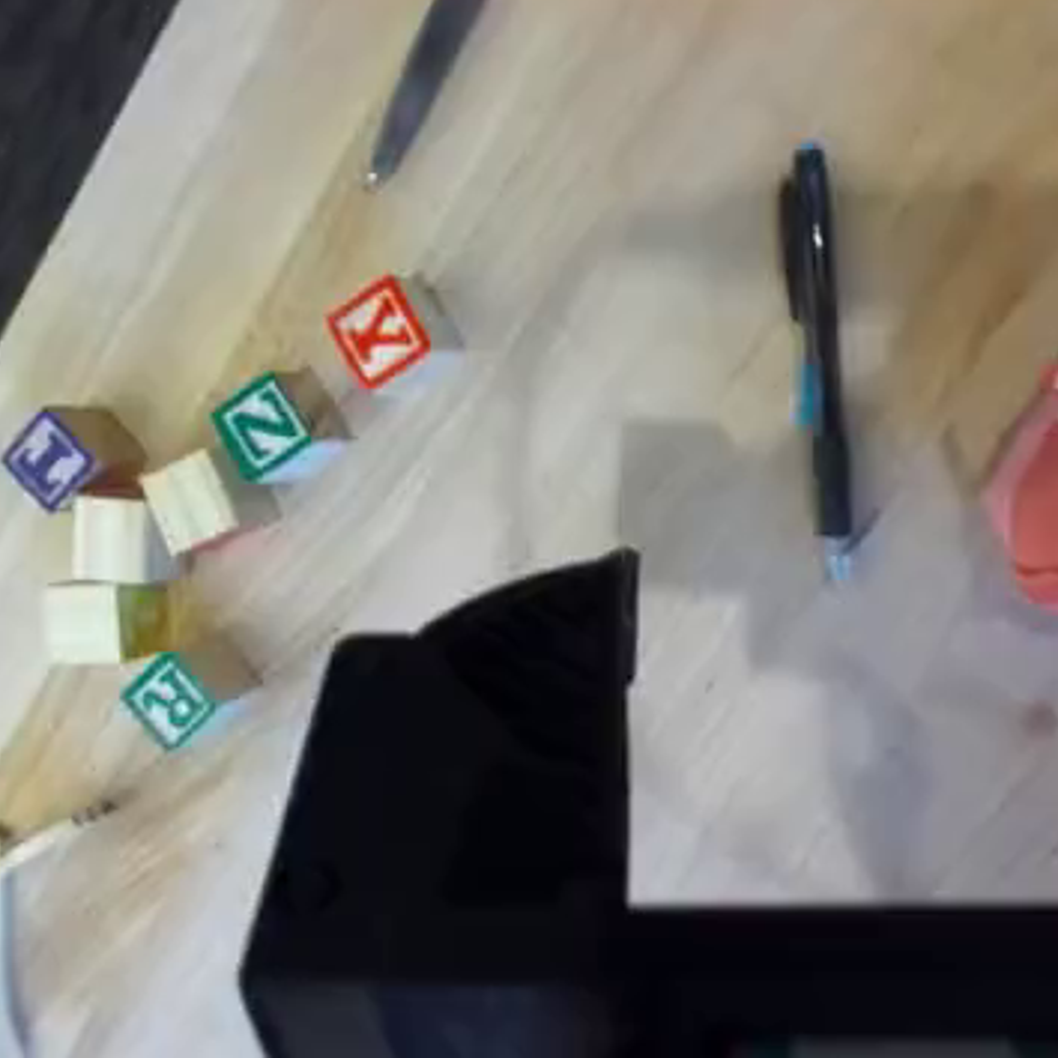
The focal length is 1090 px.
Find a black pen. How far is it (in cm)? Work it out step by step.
Position in the image: (808, 189)
Endpoints: (800, 148), (831, 577)
Size in pixels = √((831 − 800)² + (577 − 148)²) = 430 px
Real size ≈ 14.2 cm
Distance = focal length × real size / size in pixels = 1090 × 14.2 / 430 = 36.0 cm
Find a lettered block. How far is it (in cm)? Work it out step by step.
Position in the image: (79, 446)
Endpoints: (32, 496), (113, 415)
Size in pixels = √((113 − 32)² + (496 − 415)²) = 115 px
Real size ≈ 4.1 cm
Distance = focal length × real size / size in pixels = 1090 × 4.1 / 115 = 38.9 cm
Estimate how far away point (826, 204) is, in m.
0.359
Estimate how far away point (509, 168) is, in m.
0.386
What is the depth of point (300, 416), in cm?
37.6
